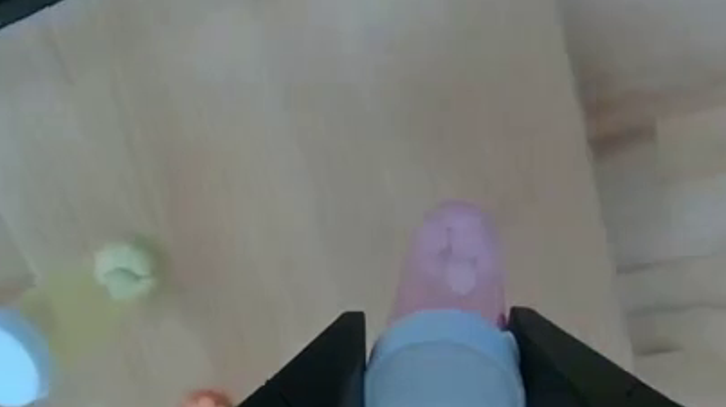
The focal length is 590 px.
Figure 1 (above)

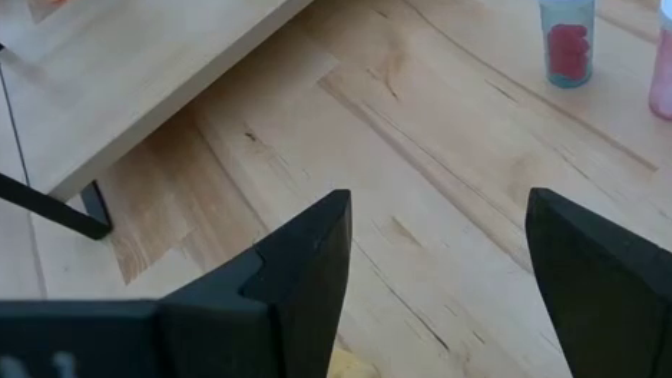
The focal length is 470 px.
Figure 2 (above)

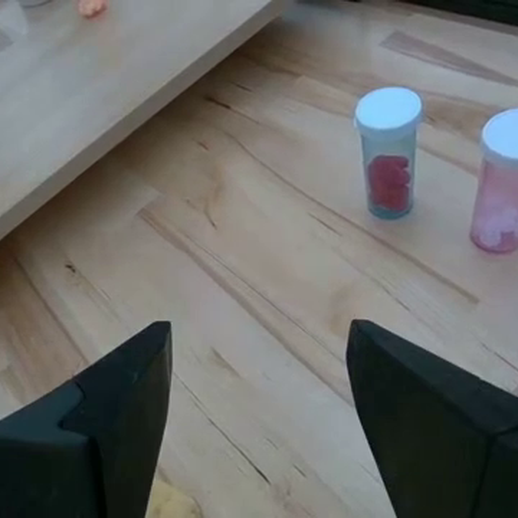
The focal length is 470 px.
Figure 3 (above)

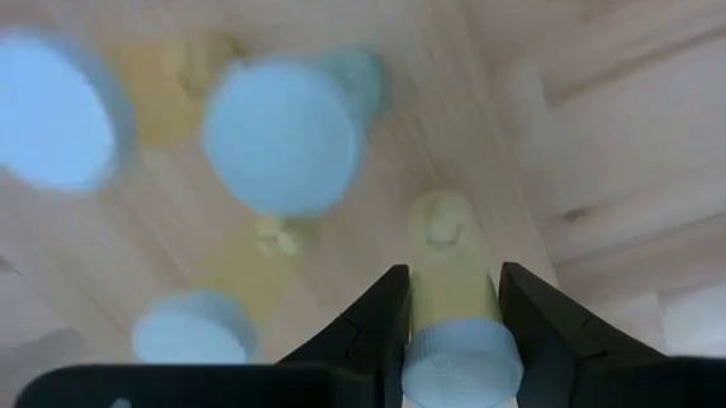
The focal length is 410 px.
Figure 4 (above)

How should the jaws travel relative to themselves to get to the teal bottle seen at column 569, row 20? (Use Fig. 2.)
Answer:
0.063 m right, 0.028 m up and 0.110 m forward.
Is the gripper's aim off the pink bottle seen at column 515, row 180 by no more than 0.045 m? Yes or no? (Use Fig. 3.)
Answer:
no
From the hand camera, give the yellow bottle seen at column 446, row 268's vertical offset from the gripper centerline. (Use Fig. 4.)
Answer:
Shift 0.008 m up to line up.
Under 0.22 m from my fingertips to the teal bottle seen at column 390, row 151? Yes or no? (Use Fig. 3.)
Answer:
yes
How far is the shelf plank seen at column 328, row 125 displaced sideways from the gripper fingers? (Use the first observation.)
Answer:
About 0.023 m left, I think.
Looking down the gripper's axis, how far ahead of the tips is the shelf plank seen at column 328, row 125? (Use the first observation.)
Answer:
0.065 m ahead.
